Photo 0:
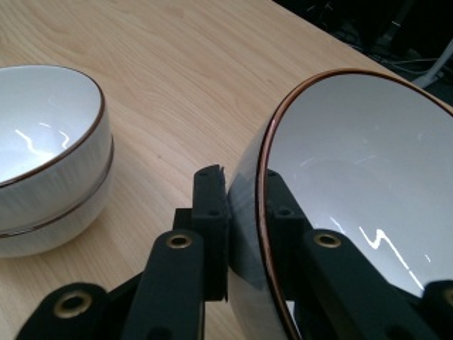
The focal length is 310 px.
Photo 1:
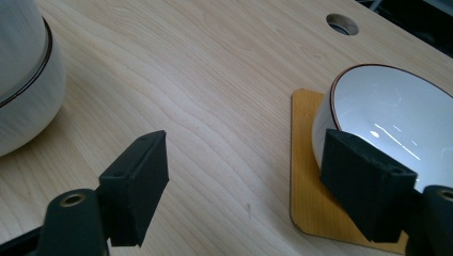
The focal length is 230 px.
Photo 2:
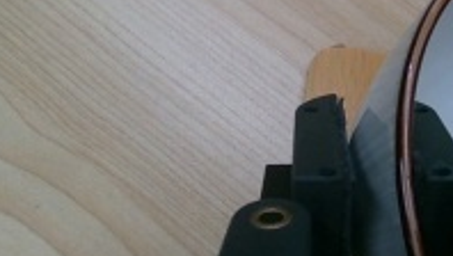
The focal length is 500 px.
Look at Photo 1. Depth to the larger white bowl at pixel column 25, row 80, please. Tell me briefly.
Estimated at 115 millimeters.

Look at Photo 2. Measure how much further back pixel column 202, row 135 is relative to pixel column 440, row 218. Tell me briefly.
Approximately 108 millimeters.

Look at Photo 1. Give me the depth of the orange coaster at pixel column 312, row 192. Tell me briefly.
Its depth is about 182 millimeters.

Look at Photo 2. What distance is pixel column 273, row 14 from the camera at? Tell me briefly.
The depth is 200 millimeters.

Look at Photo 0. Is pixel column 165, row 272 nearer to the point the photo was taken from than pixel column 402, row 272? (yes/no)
Yes.

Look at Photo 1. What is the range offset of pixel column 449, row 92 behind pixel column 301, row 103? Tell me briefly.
I'd say 60 millimeters.

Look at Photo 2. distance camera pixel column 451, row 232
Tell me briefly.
69 millimeters, roughly.

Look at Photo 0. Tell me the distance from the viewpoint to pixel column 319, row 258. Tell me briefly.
That's 62 millimeters.

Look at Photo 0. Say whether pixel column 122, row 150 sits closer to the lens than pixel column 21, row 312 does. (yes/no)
No.

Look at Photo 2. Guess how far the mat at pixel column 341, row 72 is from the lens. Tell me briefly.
185 millimeters.

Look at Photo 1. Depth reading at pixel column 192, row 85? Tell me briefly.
Looks like 220 millimeters.

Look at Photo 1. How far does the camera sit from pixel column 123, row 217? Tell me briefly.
67 millimeters from the camera.

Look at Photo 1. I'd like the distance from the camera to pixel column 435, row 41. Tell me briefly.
1514 millimeters.

